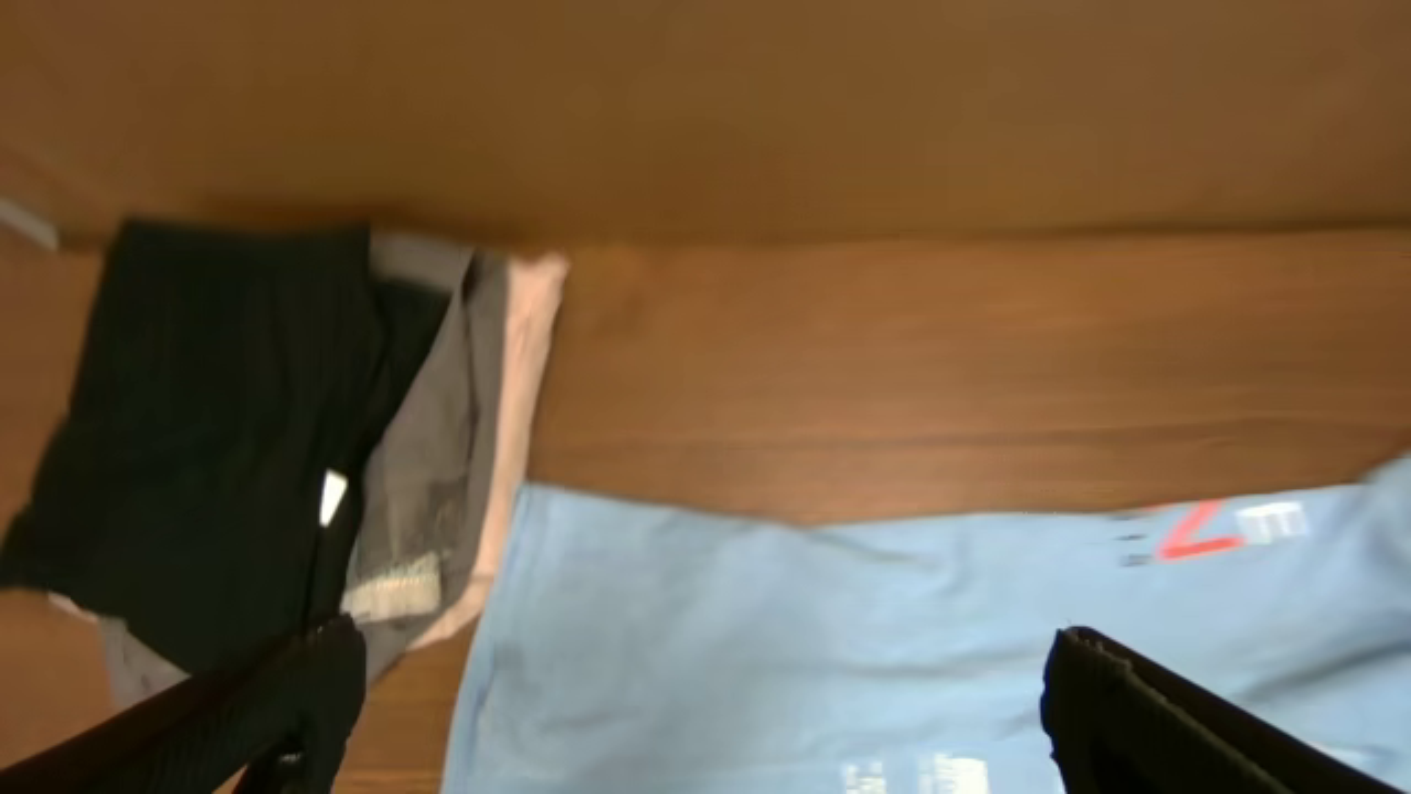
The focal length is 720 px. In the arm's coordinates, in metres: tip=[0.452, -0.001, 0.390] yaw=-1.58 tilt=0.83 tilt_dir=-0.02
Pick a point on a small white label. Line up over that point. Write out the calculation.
Small white label: at (336, 484)
Spot straight below the gripper: (697, 675)
Offset right in the picture ≈ -0.197 m
Offset up in the picture ≈ 0.093 m
Picture right, in the arm's axes = (cos(yaw), sin(yaw)) = (cos(-1.58), sin(-1.58)) = (-0.009, -1.000)
Picture up, in the arm's axes = (-sin(yaw), cos(yaw)) = (1.000, -0.009)
Move = offset right · picture right + offset up · picture up = -0.197 · (-0.009, -1.000) + 0.093 · (1.000, -0.009) = (0.095, 0.196) m
Target = tip + move = (0.452, -0.001) + (0.095, 0.196) = (0.547, 0.195) m
Length of the move = √(0.095² + 0.196²) = 0.218 m
Already lined up (within 0.02 m)? 0.218 ≥ 0.02, so no
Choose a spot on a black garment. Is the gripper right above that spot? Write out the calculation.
Black garment: at (252, 349)
Spot straight below the gripper: (697, 675)
Offset right in the picture ≈ -0.248 m
Offset up in the picture ≈ 0.163 m
Picture right, in the arm's axes = (cos(yaw), sin(yaw)) = (cos(-1.58), sin(-1.58)) = (-0.009, -1.000)
Picture up, in the arm's axes = (-sin(yaw), cos(yaw)) = (1.000, -0.009)
Move = offset right · picture right + offset up · picture up = -0.248 · (-0.009, -1.000) + 0.163 · (1.000, -0.009) = (0.165, 0.247) m
Target = tip + move = (0.452, -0.001) + (0.165, 0.247) = (0.617, 0.246) m
Length of the move = √(0.165² + 0.247²) = 0.297 m
Lined up (within 0.02 m)? 0.297 ≥ 0.02, so no
